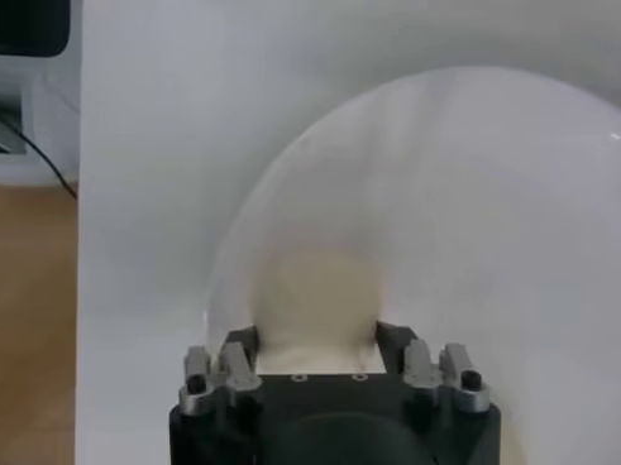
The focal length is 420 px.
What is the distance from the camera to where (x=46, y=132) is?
73.8 centimetres

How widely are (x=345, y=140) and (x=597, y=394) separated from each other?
0.749 feet

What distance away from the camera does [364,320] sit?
0.245 meters

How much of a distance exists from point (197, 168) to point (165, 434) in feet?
0.545

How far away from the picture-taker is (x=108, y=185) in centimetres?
24.5

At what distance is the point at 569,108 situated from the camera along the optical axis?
233mm

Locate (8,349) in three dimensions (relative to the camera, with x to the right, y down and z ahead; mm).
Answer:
(-730, 282, 973)

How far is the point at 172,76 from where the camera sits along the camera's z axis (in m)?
0.244

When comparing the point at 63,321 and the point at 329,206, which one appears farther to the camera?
the point at 63,321

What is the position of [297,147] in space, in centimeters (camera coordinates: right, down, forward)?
(-0.7, -4.5, 22.4)

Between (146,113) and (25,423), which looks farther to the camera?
(25,423)

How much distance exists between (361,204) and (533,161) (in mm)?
104

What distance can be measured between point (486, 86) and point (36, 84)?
30.59 inches

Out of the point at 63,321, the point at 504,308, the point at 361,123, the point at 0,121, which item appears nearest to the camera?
the point at 361,123

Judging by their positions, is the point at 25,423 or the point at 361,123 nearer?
the point at 361,123

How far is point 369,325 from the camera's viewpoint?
24.5 centimetres

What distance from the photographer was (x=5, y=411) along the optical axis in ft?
3.221

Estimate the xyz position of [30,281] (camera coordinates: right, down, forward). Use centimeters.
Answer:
(-66.7, 11.6, 96.7)

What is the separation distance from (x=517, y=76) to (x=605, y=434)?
9.10 inches

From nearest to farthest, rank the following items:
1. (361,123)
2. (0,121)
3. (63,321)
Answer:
(361,123)
(0,121)
(63,321)

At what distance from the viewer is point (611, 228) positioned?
0.255 m

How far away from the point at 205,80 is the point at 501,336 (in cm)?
23.9

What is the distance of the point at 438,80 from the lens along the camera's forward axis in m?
0.221
